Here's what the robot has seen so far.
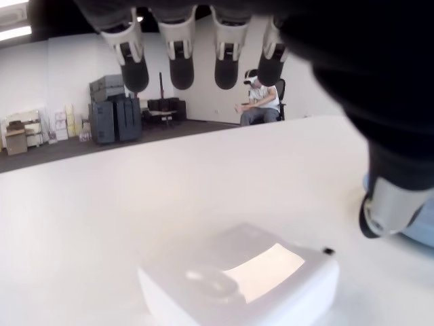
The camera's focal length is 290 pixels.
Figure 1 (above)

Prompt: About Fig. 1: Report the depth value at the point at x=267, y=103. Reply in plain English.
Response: It's about 3.92m away.

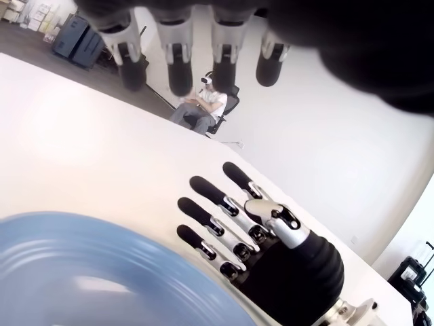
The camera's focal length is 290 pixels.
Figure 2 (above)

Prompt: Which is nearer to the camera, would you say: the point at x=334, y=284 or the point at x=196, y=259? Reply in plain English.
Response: The point at x=334, y=284 is nearer.

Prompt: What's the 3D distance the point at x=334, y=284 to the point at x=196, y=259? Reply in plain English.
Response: About 0.15m apart.

